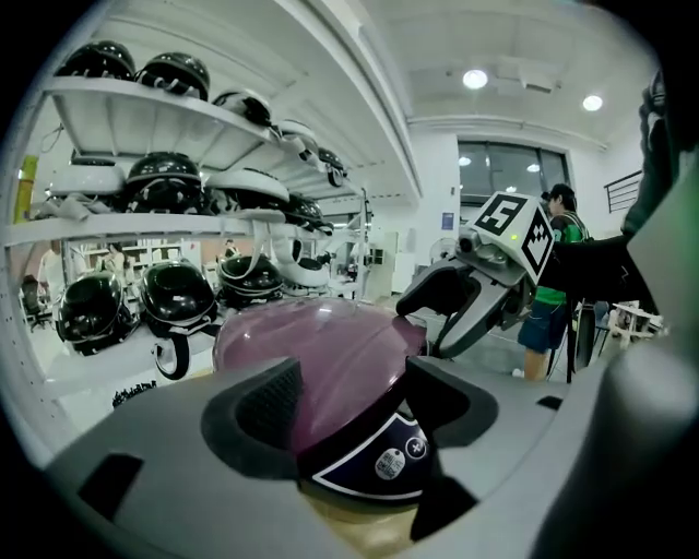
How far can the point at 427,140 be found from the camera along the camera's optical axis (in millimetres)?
3772

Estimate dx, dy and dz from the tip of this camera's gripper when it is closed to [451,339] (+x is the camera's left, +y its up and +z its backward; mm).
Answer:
(-79, -2, -18)

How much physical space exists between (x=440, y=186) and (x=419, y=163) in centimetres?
90.9

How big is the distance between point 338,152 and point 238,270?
2.583m

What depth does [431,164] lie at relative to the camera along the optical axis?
12.756 ft

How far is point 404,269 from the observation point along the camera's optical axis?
14.324 ft

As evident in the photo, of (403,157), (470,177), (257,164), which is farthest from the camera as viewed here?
(470,177)

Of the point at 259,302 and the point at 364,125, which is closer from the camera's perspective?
the point at 259,302

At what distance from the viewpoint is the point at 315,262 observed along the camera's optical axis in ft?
3.814

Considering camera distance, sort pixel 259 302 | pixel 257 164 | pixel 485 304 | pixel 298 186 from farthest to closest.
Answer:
pixel 298 186
pixel 257 164
pixel 259 302
pixel 485 304

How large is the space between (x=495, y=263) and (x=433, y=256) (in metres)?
4.521

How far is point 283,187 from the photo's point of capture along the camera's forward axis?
0.663 metres

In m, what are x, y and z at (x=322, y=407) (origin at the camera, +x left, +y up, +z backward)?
(0.016, -0.069, -0.073)

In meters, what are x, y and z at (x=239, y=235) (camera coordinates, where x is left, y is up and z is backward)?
(0.443, 0.162, -0.567)

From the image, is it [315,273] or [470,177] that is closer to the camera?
[315,273]

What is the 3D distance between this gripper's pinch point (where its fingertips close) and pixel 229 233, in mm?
649

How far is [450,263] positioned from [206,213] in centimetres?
79.0

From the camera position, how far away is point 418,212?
14.049 ft

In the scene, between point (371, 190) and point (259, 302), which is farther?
point (371, 190)

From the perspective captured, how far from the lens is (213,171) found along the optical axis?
77.9cm

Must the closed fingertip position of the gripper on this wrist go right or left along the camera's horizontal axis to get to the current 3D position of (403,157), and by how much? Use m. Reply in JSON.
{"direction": "right", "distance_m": 0.779}

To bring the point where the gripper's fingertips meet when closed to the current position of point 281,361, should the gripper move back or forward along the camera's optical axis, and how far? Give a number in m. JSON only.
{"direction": "back", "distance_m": 0.035}

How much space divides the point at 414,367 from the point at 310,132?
1.088m

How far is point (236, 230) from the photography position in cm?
53.0

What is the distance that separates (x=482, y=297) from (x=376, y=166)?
3.379 meters

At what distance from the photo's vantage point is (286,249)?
2.341 ft

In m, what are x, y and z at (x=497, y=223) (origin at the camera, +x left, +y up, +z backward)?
(-0.159, 0.059, -0.143)
